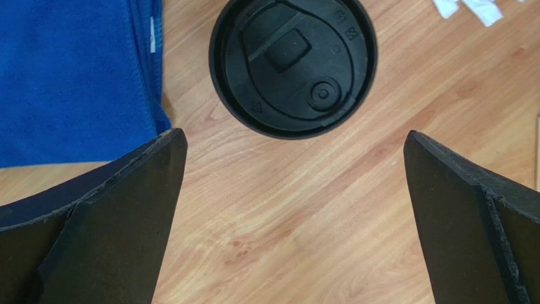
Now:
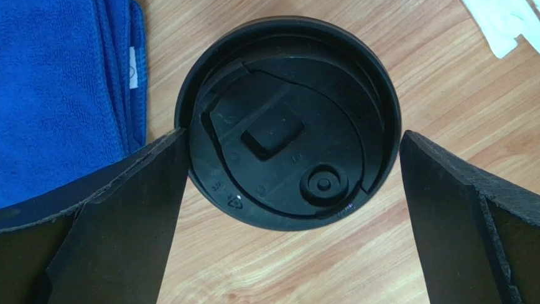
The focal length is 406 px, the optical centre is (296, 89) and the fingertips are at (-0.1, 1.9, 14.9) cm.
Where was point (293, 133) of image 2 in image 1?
[302, 52]
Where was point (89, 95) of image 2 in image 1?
[120, 53]
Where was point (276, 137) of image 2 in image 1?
[290, 55]
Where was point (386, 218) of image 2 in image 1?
[366, 160]
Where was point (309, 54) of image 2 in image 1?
out of view
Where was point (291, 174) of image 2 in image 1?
[299, 85]
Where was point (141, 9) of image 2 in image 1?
out of view
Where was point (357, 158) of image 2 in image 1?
[348, 73]
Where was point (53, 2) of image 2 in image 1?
out of view
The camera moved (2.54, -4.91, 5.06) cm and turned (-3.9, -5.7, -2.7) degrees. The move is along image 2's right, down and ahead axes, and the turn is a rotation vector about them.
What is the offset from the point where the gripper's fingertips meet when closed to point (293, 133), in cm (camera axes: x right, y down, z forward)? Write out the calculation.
Match in image 1: (302, 52)
Lens distortion: small
Without the rotation = (302, 52) rotated by (3.9, 5.7, 2.7) degrees = (345, 25)
Disparity in y = 25 - 133 = -108 px
Pixels from centre = 25 - 89 = -64 px
Depth = (focal length * move down - pixels from centre * move ahead) / disparity = (406 * (-4.91) - (-64) * 5.06) / (-108) = (-1993.46 - (-323.84)) / (-108) = -1669.62 / (-108) = 15.5 cm
Right of the camera = (x - centre x) * depth / focal length = (293 - 296) * 15.5 / 406 = -0.1 cm
Down from the camera = (y - centre y) * depth / focal length = (133 - 89) * 15.5 / 406 = 1.7 cm
Offset = (right, down, depth) - fingertips = (-0.1, 1.7, 15.5) - (-0.1, 1.9, 14.9) = (0.0, -0.2, 0.6) cm
Between the fingers? maybe
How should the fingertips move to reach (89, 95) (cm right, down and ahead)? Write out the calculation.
Match in image 1: (120, 53)
Lens distortion: small
Without the rotation = (120, 53) rotated by (3.9, 5.7, 2.7) degrees = (167, 20)
Disparity in x = 167 - 89 = 78 px
Pixels from centre = 167 - 296 = -129 px
Depth = (focal length * move right - pixels from centre * move ahead) / disparity = (406 * 2.54 - (-129) * 5.06) / 78 = (1031.24 - (-652.74)) / 78 = 1683.98 / 78 = 21.6 cm
Right of the camera = (x - centre x) * depth / focal length = (89 - 296) * 21.6 / 406 = -11.0 cm
Down from the camera = (y - centre y) * depth / focal length = (95 - 89) * 21.6 / 406 = 0.3 cm
Offset = (right, down, depth) - fingertips = (-11.0, 0.3, 21.6) - (-0.1, 1.9, 14.9) = (-10.9, -1.6, 6.7) cm
Between the fingers? no
